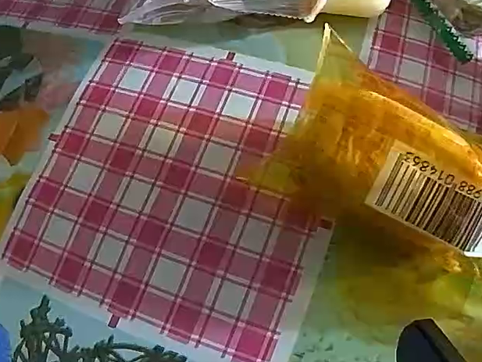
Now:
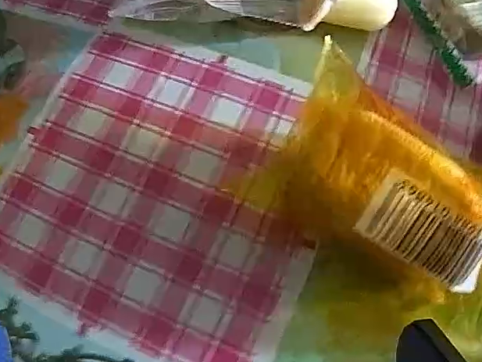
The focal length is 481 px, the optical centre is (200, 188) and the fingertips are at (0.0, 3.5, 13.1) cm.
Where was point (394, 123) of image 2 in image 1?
[394, 99]
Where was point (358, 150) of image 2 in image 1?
[362, 128]
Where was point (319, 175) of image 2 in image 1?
[327, 155]
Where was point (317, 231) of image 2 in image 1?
[332, 211]
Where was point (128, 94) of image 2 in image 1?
[143, 96]
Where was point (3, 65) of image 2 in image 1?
[22, 79]
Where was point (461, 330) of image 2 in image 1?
[478, 298]
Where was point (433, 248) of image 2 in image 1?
[441, 215]
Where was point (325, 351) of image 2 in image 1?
[347, 325]
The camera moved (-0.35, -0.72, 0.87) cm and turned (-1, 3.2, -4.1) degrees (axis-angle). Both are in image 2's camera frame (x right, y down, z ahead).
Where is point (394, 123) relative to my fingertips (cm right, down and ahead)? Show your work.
Match in image 1: (394, 99)
Lens distortion: too large to triangulate
Depth ~ 14.9 cm
Right of the camera ~ 6.4 cm
Down from the camera ~ -2.2 cm
Offset = (right, down, depth) - fingertips = (6.4, -2.2, 14.9) - (0.0, 3.5, 13.1) = (6.4, -5.7, 1.8) cm
Would closing now pinch that exact spot? no
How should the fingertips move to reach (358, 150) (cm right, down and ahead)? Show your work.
Match in image 1: (362, 128)
Lens distortion: too large to triangulate
Depth ~ 14.5 cm
Right of the camera ~ 5.0 cm
Down from the camera ~ -1.2 cm
Offset = (right, down, depth) - fingertips = (5.0, -1.2, 14.5) - (0.0, 3.5, 13.1) = (5.0, -4.7, 1.4) cm
Would closing now pinch that exact spot? no
